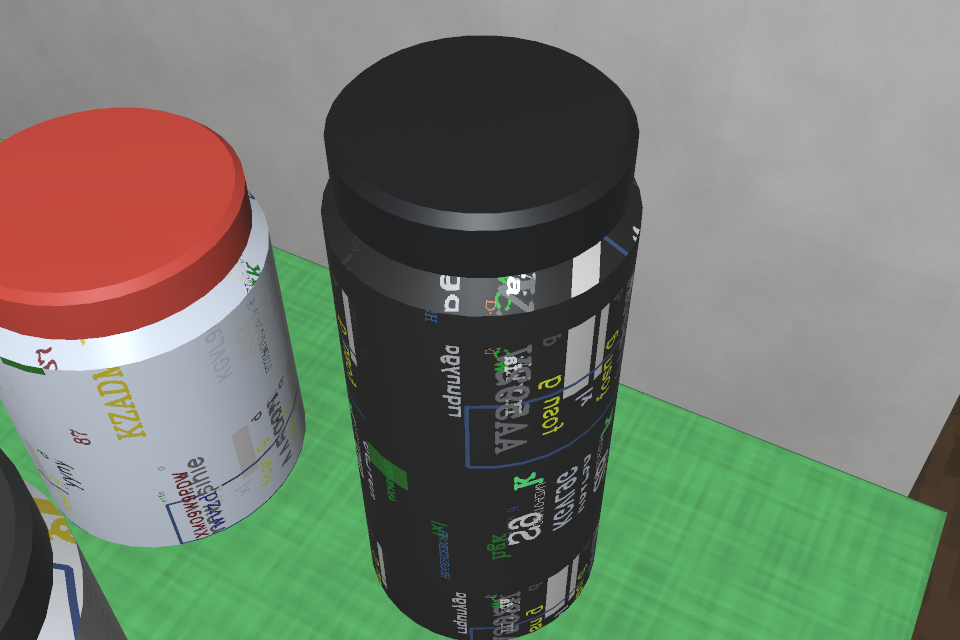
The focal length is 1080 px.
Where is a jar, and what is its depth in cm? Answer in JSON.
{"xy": [482, 319], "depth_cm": 19.0}
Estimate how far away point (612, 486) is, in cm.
32.0
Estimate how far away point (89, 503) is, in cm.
28.7
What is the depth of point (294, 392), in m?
0.31
